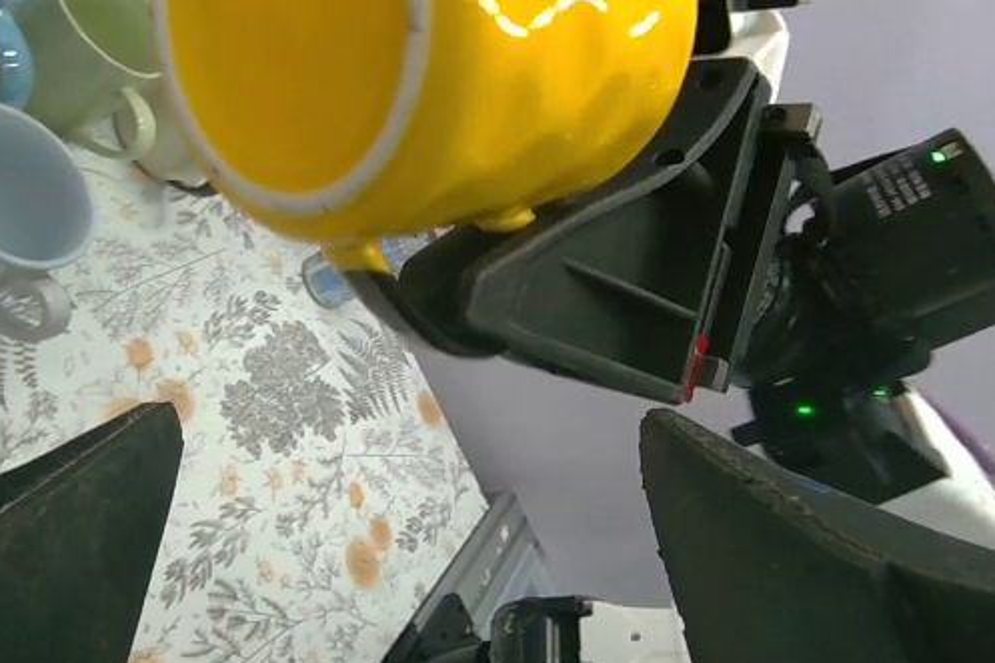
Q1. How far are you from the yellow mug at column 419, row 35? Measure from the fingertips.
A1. 69 mm.

